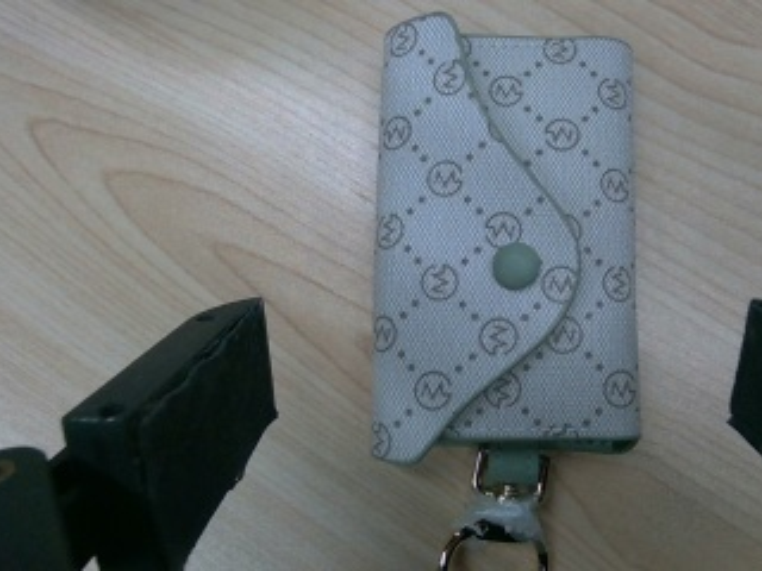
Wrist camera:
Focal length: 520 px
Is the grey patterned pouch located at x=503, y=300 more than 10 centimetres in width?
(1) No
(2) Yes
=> (1) No
